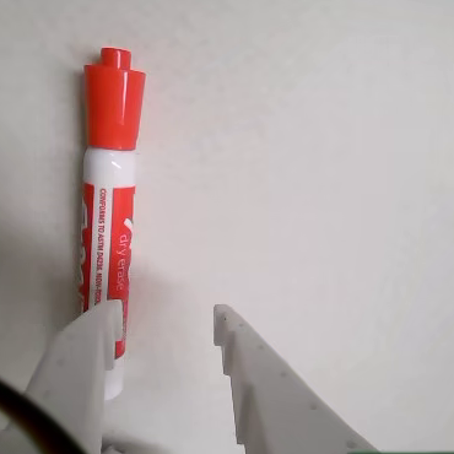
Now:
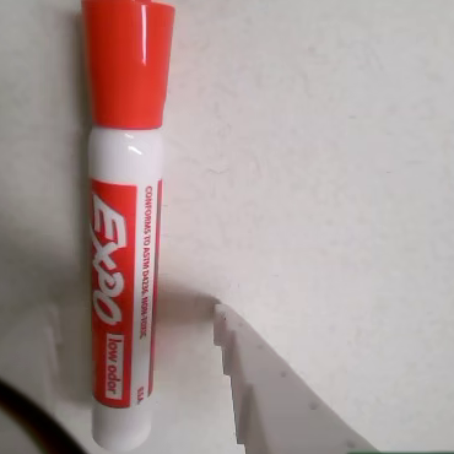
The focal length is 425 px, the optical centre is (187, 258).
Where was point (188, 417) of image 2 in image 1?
[172, 386]
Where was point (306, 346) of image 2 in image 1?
[265, 323]
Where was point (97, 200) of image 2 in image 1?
moved
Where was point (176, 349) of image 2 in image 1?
[161, 325]
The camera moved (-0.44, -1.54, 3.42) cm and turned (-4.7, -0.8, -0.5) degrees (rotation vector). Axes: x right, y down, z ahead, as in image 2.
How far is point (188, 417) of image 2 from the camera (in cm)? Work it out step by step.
Same point in image 1: (172, 386)
Lens distortion: small
Corrected for the turn = (172, 386) rotated by (4.7, 0.8, 0.5) degrees = (177, 349)
Parallax in y = 349 - 417 = -68 px
Pixels from centre = 349 - 258 = 91 px
Depth = (focal length * move down - pixels from centre * move ahead) / parallax = (425 * (-1.54) - 91 * 3.42) / (-68) = (-654.5 - 311.22) / (-68) = -965.72 / (-68) = 14.2 cm
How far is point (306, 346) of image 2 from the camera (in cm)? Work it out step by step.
Same point in image 1: (265, 323)
Lens distortion: small
Corrected for the turn = (265, 323) rotated by (4.7, 0.8, 0.5) degrees = (270, 289)
Parallax in y = 289 - 346 = -57 px
Pixels from centre = 289 - 258 = 31 px
Depth = (focal length * move down - pixels from centre * move ahead) / parallax = (425 * (-1.54) - 31 * 3.42) / (-57) = (-654.5 - 106.02) / (-57) = -760.52 / (-57) = 13.3 cm
